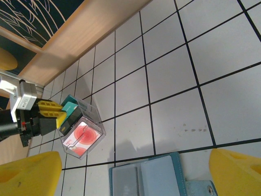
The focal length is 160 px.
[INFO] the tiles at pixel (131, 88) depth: 0.38m
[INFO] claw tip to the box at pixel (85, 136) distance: 0.31m
